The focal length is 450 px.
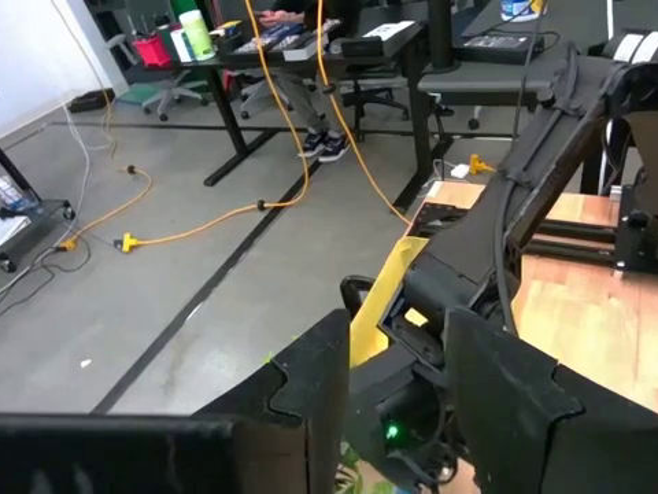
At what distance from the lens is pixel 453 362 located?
10.1cm

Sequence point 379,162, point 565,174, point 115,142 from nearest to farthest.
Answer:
point 565,174 < point 379,162 < point 115,142

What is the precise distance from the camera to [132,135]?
12.978 feet

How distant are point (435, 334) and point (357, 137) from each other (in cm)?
275.1

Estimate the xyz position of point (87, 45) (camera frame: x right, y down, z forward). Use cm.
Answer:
(-232.0, -193.0, 435.4)

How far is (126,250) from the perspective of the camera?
2.560 meters

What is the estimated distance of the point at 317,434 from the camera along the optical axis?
62 mm

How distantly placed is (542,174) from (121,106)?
16.497ft

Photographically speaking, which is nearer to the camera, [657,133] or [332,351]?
[332,351]

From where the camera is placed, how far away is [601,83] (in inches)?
12.60

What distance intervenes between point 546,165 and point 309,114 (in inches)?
103.91

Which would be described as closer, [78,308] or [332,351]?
[332,351]

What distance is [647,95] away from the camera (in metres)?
0.340

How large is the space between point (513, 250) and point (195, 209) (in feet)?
8.557

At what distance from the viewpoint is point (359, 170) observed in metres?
2.637

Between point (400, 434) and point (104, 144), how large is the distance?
13.889 ft

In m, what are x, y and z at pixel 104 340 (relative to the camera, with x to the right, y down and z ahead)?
(-1.018, 0.428, 2.053)

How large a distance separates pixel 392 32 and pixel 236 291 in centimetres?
141.9

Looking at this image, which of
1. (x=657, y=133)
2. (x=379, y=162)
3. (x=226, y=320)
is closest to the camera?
(x=657, y=133)

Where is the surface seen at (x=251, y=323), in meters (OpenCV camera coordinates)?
(-0.330, 0.327, 1.919)

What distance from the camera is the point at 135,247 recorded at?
2.575 m

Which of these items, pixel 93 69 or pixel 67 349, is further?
pixel 93 69

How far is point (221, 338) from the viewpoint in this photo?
189.2cm
